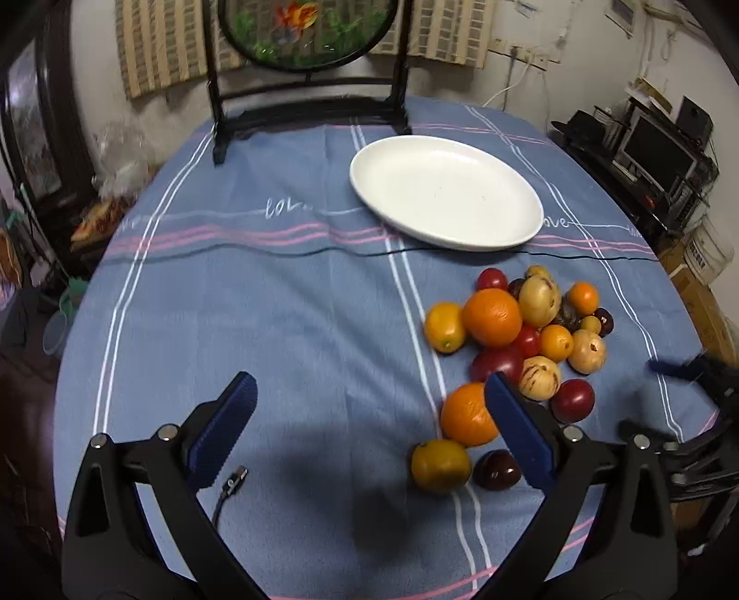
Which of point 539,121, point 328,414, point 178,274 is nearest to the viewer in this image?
point 328,414

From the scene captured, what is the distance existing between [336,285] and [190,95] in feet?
3.924

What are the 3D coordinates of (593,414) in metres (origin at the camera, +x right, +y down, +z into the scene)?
(0.210, 0.115, 0.184)

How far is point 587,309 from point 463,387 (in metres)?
0.184

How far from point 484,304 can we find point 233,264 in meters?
0.231

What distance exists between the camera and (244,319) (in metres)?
0.229

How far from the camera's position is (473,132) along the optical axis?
492 mm

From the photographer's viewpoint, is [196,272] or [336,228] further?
[336,228]

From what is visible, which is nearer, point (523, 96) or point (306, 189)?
point (306, 189)

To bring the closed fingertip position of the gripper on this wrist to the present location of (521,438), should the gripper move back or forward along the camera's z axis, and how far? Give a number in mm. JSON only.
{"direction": "back", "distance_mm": 56}

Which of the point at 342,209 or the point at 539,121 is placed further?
the point at 539,121

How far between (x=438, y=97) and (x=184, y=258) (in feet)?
3.944

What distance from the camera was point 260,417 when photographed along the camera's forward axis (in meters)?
0.183

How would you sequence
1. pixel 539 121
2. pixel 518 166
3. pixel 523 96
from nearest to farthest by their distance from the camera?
pixel 518 166 < pixel 523 96 < pixel 539 121

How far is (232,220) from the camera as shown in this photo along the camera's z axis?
30.2 centimetres

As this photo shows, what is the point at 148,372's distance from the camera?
0.618 ft

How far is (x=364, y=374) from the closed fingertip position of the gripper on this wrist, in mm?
82

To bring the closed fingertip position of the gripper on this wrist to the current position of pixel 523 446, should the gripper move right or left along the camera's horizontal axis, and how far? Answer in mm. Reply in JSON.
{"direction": "right", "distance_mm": 50}

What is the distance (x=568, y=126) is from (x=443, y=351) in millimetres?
1404

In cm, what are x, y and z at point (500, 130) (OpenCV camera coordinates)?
(29.4, -36.4, 51.2)

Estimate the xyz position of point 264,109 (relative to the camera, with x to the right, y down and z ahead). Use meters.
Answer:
(-0.193, -0.338, 0.419)

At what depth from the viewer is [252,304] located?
0.237m

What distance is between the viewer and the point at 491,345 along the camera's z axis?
0.187 m

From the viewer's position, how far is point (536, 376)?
18.6cm

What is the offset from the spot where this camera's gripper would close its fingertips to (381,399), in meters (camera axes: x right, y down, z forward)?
(0.009, 0.044, 0.067)

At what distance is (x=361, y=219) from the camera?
0.316m

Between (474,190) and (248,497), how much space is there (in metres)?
0.428
